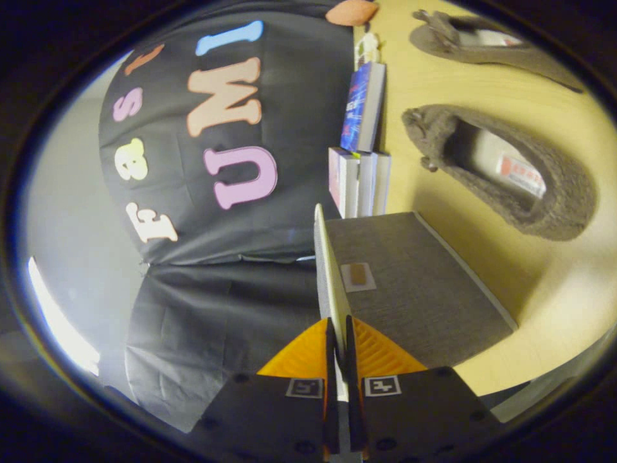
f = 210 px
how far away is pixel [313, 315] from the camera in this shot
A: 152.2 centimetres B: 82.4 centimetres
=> B
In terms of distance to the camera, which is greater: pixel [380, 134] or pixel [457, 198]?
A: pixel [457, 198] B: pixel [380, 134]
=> B
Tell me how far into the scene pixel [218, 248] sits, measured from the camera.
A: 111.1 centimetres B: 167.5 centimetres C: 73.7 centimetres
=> A
